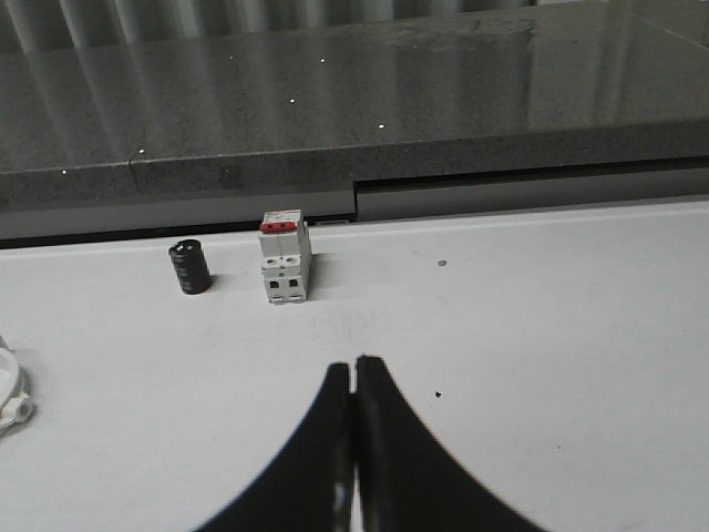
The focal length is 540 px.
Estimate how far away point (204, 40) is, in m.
0.996
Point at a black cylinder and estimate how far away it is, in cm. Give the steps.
Pixel: (191, 267)
Edge pixels: (182, 241), (199, 293)
Apparent span = √((199 − 182)² + (293 − 241)²) = 55 px
Real span ≈ 5.3 cm
Distance from the camera = focal length × real span / apparent span = 540 × 5.3 / 55 = 52.0 cm
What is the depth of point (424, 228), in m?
0.591
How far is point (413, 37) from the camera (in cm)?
88.8
